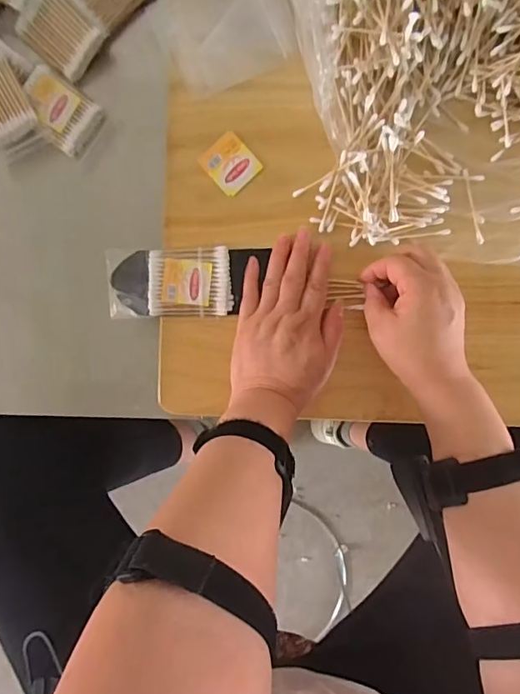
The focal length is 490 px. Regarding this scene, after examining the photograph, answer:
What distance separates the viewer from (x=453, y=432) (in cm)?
37.1

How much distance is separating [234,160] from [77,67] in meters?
0.185

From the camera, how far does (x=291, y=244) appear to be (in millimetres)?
448

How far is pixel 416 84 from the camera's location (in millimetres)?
433

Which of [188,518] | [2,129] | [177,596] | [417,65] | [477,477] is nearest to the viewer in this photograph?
[177,596]

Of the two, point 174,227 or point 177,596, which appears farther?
point 174,227

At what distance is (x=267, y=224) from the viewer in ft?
1.499

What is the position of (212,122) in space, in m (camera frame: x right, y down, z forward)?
(-0.042, -0.203, 0.447)

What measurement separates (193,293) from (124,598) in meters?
0.280

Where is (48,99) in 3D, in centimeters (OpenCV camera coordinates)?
(-20.4, -23.9, 48.0)

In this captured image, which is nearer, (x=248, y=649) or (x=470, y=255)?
(x=248, y=649)

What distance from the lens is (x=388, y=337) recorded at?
1.311 feet

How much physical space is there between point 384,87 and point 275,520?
373 mm

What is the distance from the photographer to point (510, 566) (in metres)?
0.333

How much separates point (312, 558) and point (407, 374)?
2.290ft

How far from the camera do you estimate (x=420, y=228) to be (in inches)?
17.75

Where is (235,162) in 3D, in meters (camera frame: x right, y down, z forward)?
(-0.022, -0.168, 0.452)

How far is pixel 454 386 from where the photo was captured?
0.379 meters

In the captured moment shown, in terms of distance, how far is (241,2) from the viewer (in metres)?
0.442

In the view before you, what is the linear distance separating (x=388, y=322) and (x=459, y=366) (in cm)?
6.5

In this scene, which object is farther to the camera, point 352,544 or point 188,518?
point 352,544

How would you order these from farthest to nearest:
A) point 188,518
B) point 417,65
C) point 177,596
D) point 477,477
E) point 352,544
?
point 352,544 > point 417,65 > point 477,477 > point 188,518 > point 177,596

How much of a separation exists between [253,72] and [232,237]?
5.74 inches
